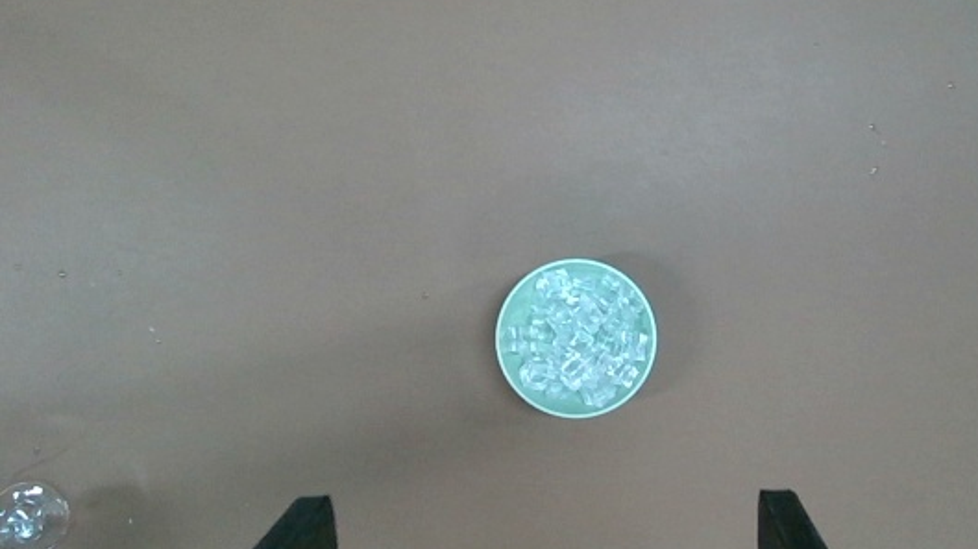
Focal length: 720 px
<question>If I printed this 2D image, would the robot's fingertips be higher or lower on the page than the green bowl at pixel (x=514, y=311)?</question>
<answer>lower</answer>
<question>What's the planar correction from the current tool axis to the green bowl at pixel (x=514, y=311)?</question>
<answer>left by 53 mm, then down by 47 mm</answer>
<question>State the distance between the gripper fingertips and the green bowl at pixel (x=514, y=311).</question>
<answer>approximately 442 mm</answer>
